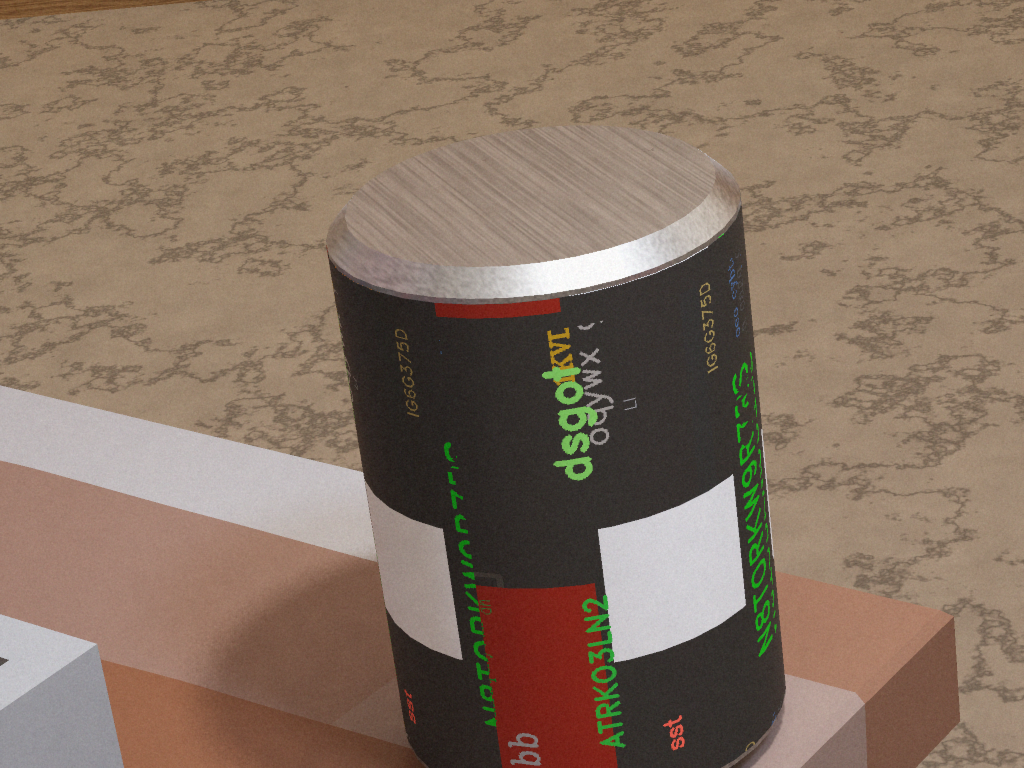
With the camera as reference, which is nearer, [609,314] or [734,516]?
[609,314]

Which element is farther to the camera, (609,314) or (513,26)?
(513,26)

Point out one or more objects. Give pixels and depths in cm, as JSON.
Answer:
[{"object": "can", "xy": [564, 450], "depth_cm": 45.8}]

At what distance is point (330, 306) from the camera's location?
2810 mm

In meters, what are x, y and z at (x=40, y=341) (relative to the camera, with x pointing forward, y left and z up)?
(2.820, 0.492, 0.044)

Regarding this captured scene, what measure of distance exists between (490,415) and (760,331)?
2.182m

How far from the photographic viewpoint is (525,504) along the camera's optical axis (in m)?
0.463

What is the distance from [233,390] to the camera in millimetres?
2649

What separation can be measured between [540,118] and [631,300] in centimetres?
282.0

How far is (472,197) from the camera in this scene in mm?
479

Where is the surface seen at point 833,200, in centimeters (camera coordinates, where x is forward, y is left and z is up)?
(290.5, -34.6, 19.7)

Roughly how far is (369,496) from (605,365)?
0.203 ft

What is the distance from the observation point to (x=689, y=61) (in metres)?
3.377

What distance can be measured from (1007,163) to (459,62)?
834mm

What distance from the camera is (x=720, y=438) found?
47.2 centimetres

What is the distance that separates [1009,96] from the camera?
10.258 feet

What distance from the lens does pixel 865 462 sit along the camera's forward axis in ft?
7.716

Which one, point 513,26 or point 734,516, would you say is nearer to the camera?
point 734,516
